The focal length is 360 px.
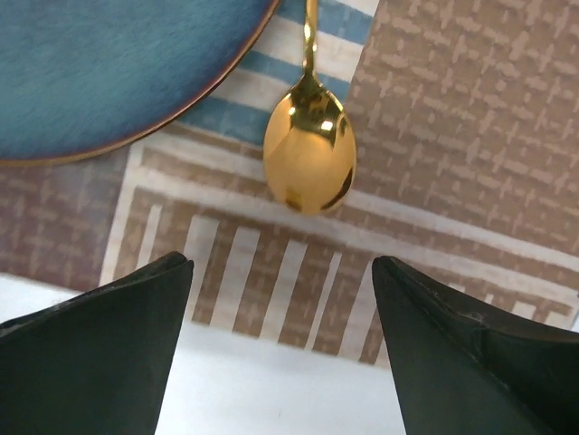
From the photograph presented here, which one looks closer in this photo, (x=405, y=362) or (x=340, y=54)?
(x=405, y=362)

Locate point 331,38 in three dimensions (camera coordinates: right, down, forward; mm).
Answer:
(18, -73, 146)

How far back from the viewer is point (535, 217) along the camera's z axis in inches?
6.98

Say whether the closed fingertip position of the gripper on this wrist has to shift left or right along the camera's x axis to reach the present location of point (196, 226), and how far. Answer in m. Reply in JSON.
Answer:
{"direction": "left", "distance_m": 0.039}

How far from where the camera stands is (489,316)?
8.0 centimetres

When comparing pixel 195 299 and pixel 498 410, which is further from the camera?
pixel 195 299

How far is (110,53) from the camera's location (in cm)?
12.8

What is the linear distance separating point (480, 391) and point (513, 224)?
0.451 feet

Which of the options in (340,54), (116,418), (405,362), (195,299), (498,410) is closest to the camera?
(498,410)

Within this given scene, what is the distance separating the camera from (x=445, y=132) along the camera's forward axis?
0.529 feet

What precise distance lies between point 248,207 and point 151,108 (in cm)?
6.0

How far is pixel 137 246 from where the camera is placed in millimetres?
162

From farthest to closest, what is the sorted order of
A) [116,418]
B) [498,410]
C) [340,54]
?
1. [340,54]
2. [116,418]
3. [498,410]

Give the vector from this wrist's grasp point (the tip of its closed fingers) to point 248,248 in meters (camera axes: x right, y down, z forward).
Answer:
(-0.016, -0.002, 0.020)

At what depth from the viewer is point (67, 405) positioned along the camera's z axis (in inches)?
2.69

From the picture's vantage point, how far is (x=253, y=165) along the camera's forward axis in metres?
0.159

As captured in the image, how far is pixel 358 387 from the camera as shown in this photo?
0.653 feet

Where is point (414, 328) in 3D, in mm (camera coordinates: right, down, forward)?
(37, 33, 102)

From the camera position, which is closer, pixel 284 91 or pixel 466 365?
pixel 466 365

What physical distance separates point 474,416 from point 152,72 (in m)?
0.137

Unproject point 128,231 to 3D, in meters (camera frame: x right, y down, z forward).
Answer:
(-0.072, 0.008, 0.160)

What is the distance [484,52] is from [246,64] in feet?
0.338

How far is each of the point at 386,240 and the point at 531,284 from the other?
8.6 centimetres

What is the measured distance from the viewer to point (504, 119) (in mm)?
161

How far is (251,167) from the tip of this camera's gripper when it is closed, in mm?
43

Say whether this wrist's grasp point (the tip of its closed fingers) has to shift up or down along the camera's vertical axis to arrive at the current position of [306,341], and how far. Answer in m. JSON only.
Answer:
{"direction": "down", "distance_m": 0.046}

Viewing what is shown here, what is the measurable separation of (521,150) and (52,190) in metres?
0.214
